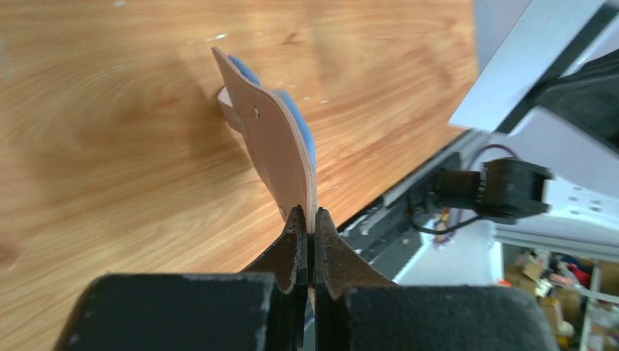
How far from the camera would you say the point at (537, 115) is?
Approximately 65.3 centimeters
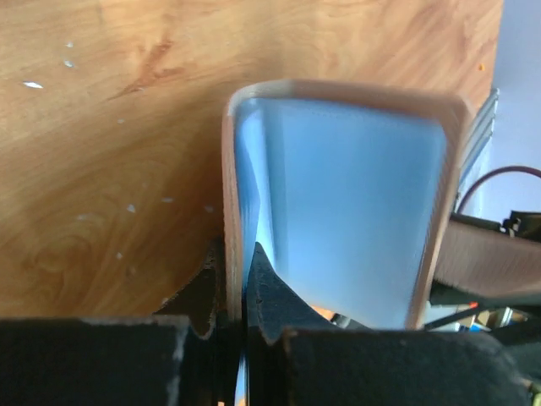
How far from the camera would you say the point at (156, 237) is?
Approximately 12.7 centimeters
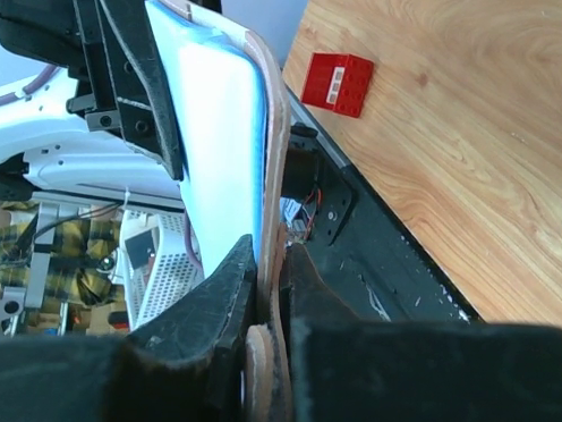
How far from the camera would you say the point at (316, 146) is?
Approximately 60.5 centimeters
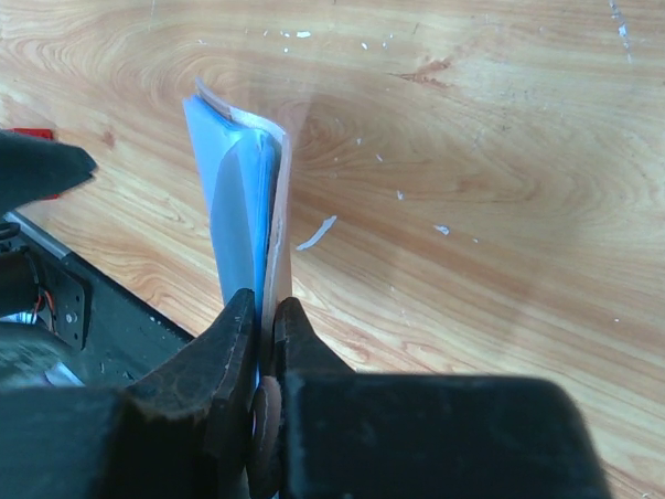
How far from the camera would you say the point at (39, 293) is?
Approximately 44.1 centimeters
